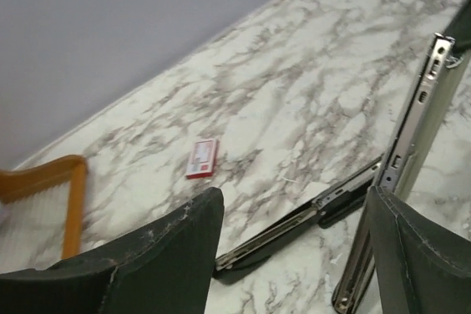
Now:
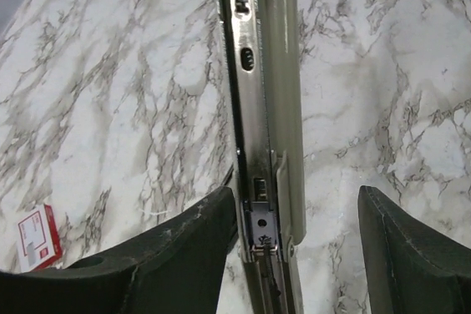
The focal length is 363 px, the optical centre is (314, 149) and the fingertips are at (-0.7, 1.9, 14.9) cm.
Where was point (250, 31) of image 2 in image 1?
[430, 84]
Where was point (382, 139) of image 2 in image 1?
out of view
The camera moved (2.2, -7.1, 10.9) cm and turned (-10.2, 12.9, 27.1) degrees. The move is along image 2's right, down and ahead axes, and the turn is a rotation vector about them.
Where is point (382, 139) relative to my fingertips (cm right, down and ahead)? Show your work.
Same point in image 1: out of view, so can't triangulate
Depth by eye ≈ 35.2 cm
Right of the camera = (x - centre x) × depth / focal length = (382 - 314) × 35.2 / 363 = 6.6 cm
Down from the camera = (y - centre y) × depth / focal length = (139 - 149) × 35.2 / 363 = -1.0 cm
From the fingertips = (right, down, depth) - fingertips = (6.6, -1.0, 35.2) - (-0.7, 1.9, 14.9) = (7.3, -2.9, 20.3) cm
Is that point where the fingertips would close? no
